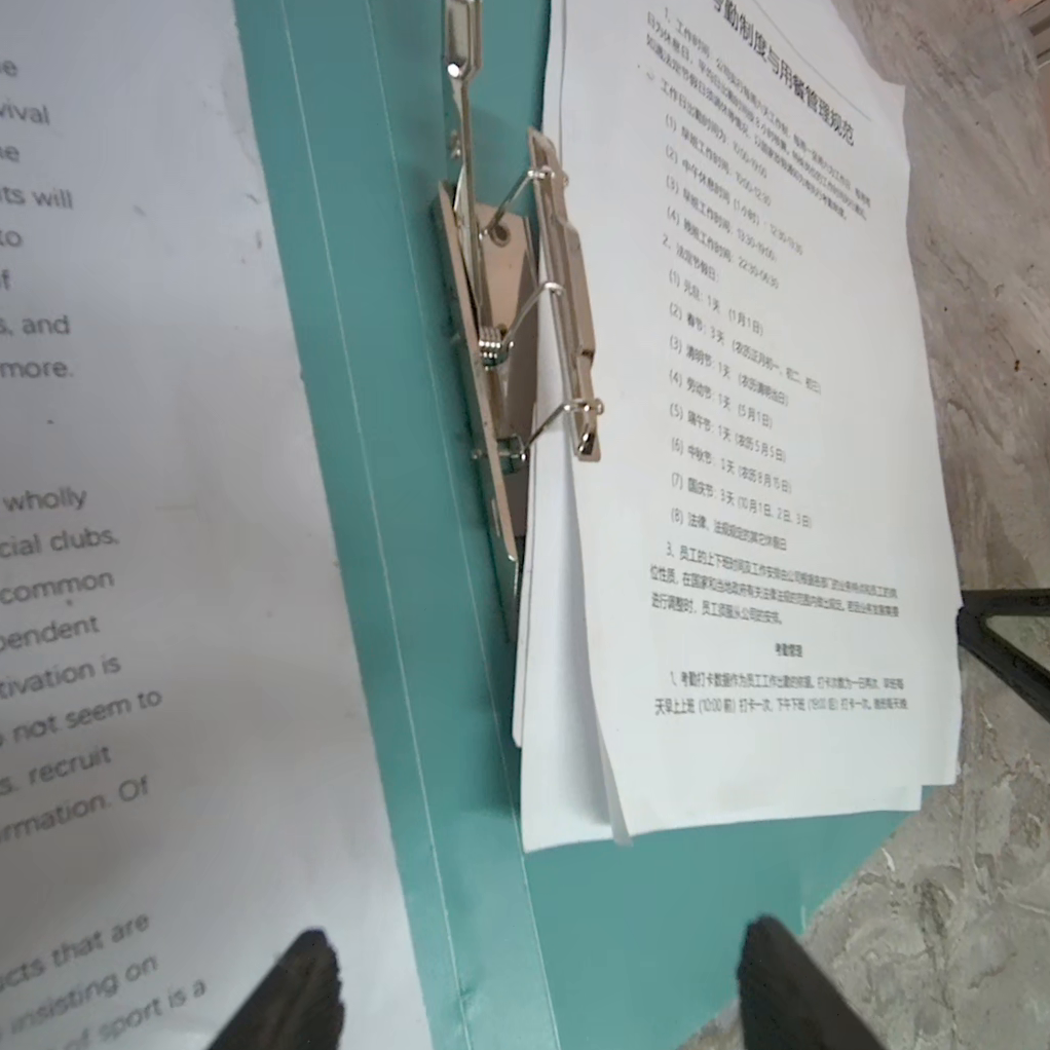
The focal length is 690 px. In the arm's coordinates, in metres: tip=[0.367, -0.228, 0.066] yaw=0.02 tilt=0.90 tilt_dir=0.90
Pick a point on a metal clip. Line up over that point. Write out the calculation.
Metal clip: at (510, 325)
Going straight down, the gripper lands at: (374, 894)
Error right in the picture: about 0.026 m
Error up in the picture: about 0.113 m
Picture right, in the arm's axes = (cos(yaw), sin(yaw)) = (cos(0.02), sin(0.02)) = (1.000, 0.020)
Picture up, in the arm's axes = (-sin(yaw), cos(yaw)) = (-0.020, 1.000)
Move = error right * picture right + error up * picture up = 0.026 * (1.000, 0.020) + 0.113 * (-0.020, 1.000) = (0.024, 0.114) m
Target = tip + move = (0.367, -0.228) + (0.024, 0.114) = (0.391, -0.114) m
Length of the move = sqrt(0.024^2 + 0.114^2) = 0.116 m
Lined up before moving (within 0.02 m)? 0.116 >= 0.02, so no
